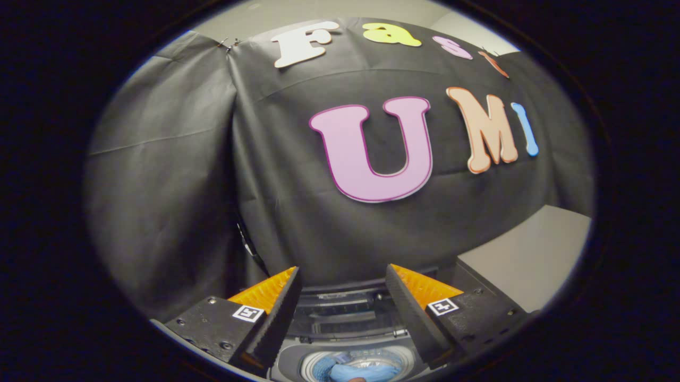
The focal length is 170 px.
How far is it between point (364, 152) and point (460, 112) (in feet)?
1.050

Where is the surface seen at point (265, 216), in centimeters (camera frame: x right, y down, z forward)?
(-19.2, 5.2, 39.6)

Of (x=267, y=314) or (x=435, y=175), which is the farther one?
(x=435, y=175)

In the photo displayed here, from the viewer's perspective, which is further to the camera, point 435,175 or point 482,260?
point 435,175

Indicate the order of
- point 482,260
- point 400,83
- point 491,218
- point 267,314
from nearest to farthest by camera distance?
point 267,314 → point 482,260 → point 400,83 → point 491,218

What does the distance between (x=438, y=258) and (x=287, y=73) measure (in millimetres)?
801

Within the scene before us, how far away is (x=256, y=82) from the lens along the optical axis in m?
0.370

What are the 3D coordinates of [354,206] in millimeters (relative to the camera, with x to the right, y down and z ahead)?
(25, 23, 441)

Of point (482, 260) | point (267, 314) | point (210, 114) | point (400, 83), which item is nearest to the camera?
point (267, 314)

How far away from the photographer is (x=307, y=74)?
364 millimetres

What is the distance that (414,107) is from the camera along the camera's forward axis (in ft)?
1.166

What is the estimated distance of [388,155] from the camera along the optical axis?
0.404 m

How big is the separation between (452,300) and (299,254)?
0.450m

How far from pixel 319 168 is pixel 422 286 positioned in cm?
38.5

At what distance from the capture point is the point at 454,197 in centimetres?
41.7

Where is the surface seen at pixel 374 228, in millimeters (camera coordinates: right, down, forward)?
(81, 92, 450)

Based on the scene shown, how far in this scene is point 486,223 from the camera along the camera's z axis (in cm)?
42.9

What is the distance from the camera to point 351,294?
22.0 cm

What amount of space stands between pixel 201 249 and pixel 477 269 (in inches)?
19.13

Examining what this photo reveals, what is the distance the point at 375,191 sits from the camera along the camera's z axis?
1.398 ft

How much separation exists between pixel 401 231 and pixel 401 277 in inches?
13.97

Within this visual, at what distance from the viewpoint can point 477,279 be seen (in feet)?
0.557

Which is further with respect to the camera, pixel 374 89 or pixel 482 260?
pixel 374 89
